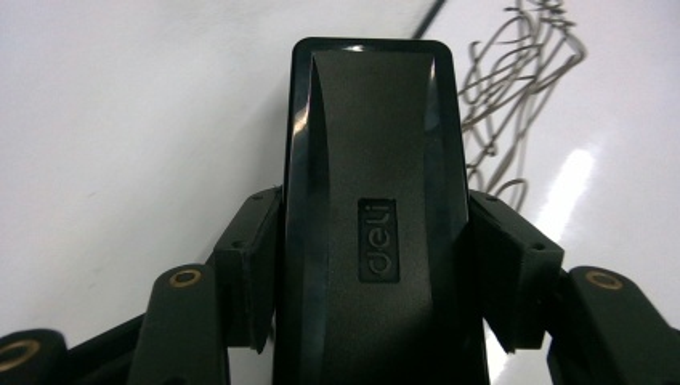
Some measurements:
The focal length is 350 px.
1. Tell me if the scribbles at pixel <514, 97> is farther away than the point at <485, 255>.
yes
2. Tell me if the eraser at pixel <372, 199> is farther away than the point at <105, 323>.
no
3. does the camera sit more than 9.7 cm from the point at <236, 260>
no
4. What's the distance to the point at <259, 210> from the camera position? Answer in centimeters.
8.2
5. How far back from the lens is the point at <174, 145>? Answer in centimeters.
13.4
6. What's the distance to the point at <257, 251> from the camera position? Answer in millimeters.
68
